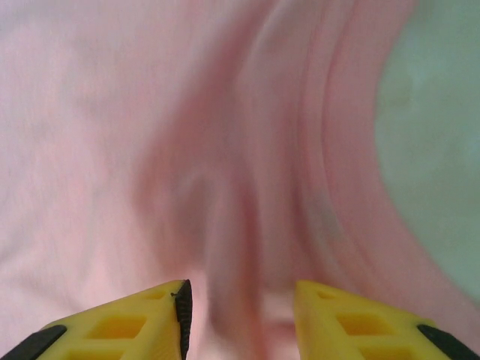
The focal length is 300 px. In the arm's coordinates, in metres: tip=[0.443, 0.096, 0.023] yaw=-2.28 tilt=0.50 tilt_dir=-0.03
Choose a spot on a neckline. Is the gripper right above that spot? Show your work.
Neckline: pixel (330, 187)
Where the gripper would land: (253, 279)
Gap right in the picture: about 0.025 m
Gap up in the picture: about 0.034 m
Picture right, in the arm's axes = (cos(yaw), sin(yaw)) = (cos(-2.28), sin(-2.28)) = (-0.651, -0.759)
Picture up, in the arm's axes = (-sin(yaw), cos(yaw)) = (0.759, -0.651)
Move = gap right * picture right + gap up * picture up = 0.025 * (-0.651, -0.759) + 0.034 * (0.759, -0.651) = (0.010, -0.041) m
Target = tip + move = (0.443, 0.096) + (0.010, -0.041) = (0.453, 0.055) m
Distance to move = sqrt(0.010^2 + (-0.041)^2) = 0.042 m
Lined up (within 0.02 m)? 0.042 >= 0.02, so no
